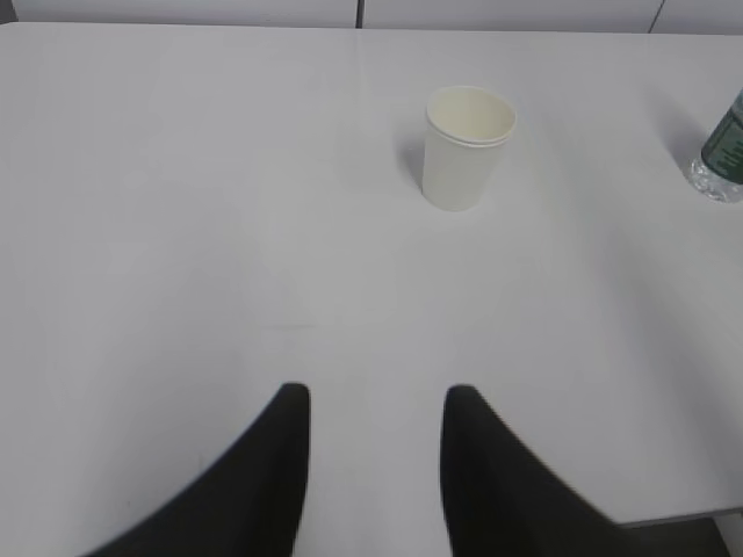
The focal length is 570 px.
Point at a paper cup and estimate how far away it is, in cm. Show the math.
Position in the image: (470, 122)
Opposite edges: (431, 202), (483, 89)
Apparent span = √((483 − 431)² + (202 − 89)²) = 124 px
True span ≈ 10.1 cm
Depth = focal length × true span ÷ apparent span = 570 × 10.1 ÷ 124 = 46.4 cm
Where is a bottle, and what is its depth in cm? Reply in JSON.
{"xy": [715, 173], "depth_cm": 52.2}
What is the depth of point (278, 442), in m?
0.09
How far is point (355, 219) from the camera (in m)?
0.48
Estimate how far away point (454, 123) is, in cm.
48.5
